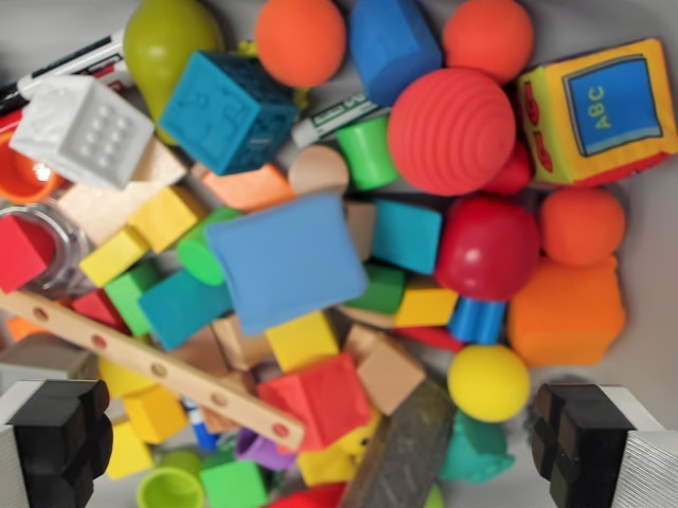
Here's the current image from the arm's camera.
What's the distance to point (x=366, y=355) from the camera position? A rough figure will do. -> 43cm.
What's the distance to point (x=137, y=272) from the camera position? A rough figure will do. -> 40cm.
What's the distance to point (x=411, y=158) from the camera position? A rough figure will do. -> 34cm.
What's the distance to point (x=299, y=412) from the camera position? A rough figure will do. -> 38cm.
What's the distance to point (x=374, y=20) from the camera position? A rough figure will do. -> 34cm.
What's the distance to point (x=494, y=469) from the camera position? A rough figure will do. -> 43cm.
